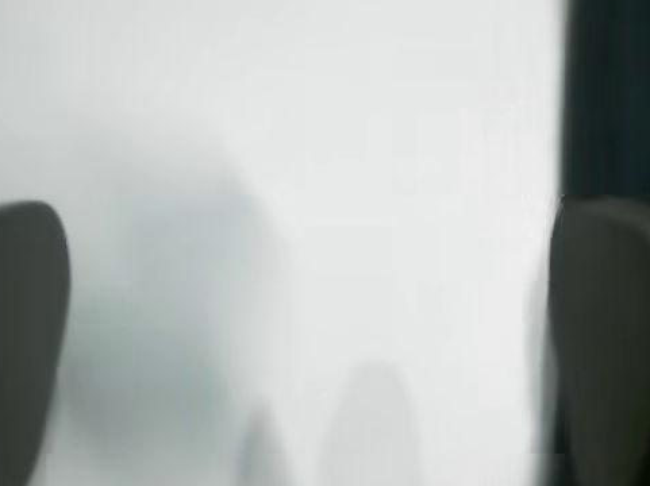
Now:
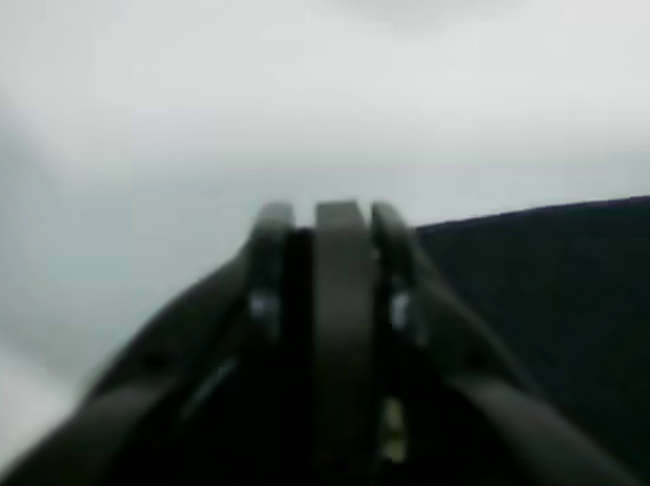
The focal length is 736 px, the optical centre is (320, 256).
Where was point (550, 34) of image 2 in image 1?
out of view
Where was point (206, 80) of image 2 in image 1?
out of view
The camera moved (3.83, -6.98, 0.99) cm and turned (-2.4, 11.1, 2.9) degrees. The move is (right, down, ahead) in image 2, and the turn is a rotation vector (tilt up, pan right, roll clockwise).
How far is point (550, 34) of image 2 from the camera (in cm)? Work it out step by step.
Same point in image 1: out of view, so can't triangulate
Depth ≈ 22.6 cm
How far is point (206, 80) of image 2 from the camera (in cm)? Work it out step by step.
Same point in image 1: out of view, so can't triangulate
Depth ≈ 21.7 cm
